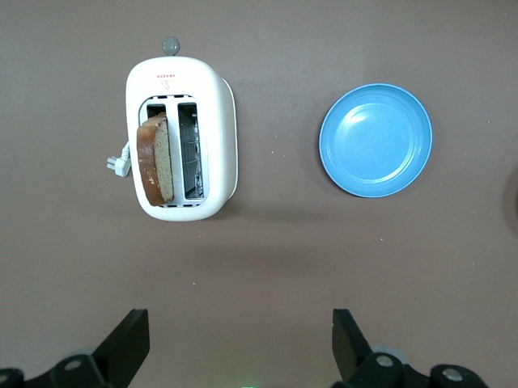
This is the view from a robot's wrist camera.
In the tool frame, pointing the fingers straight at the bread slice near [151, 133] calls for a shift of 11 centimetres left and 12 centimetres up.
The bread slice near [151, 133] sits 26 centimetres from the gripper's fingertips.
